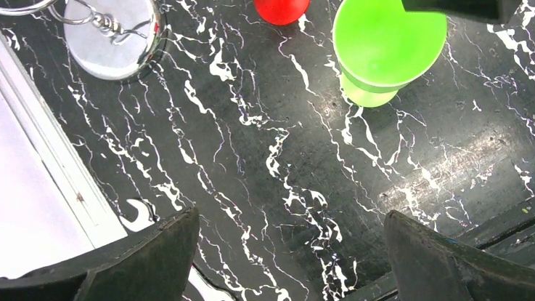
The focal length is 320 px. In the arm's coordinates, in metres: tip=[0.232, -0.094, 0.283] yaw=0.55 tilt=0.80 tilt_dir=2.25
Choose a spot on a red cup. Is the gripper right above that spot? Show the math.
Red cup: at (280, 17)
Going straight down, the gripper lands at: (319, 174)
Offset right in the image ~ -0.052 m
Offset up in the image ~ 0.202 m
Image right, in the arm's axes = (cos(yaw), sin(yaw)) = (cos(0.55), sin(0.55)) = (0.853, 0.523)
Image up, in the arm's axes = (-sin(yaw), cos(yaw)) = (-0.523, 0.853)
Move = offset right * image right + offset up * image up = -0.052 * (0.853, 0.523) + 0.202 * (-0.523, 0.853) = (-0.150, 0.145) m
Goal = tip + move = (0.232, -0.094) + (-0.150, 0.145) = (0.082, 0.051) m
Distance to move = sqrt((-0.150)**2 + 0.145**2) = 0.209 m
Lined up (within 0.02 m)? 0.209 >= 0.02, so no
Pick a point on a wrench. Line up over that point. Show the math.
Wrench: at (215, 296)
Going straight down, the gripper lands at: (319, 174)
Offset right in the image ~ -0.148 m
Offset up in the image ~ -0.179 m
Image right, in the arm's axes = (cos(yaw), sin(yaw)) = (cos(0.55), sin(0.55)) = (0.853, 0.523)
Image up, in the arm's axes = (-sin(yaw), cos(yaw)) = (-0.523, 0.853)
Move = offset right * image right + offset up * image up = -0.148 * (0.853, 0.523) + (-0.179) * (-0.523, 0.853) = (-0.033, -0.230) m
Goal = tip + move = (0.232, -0.094) + (-0.033, -0.230) = (0.199, -0.324) m
Distance to move = sqrt((-0.033)**2 + (-0.230)**2) = 0.232 m
Lined up already (within 0.02 m)? 0.232 >= 0.02, so no
